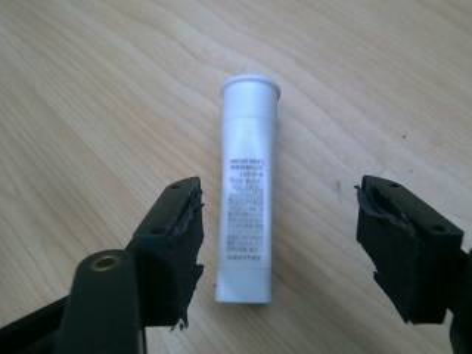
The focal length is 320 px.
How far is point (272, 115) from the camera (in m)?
0.13
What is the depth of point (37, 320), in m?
0.06
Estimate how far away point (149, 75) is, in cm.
16.4
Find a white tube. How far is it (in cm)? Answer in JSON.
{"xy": [247, 193], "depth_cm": 12.1}
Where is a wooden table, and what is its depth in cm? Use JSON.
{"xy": [419, 89], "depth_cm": 15.9}
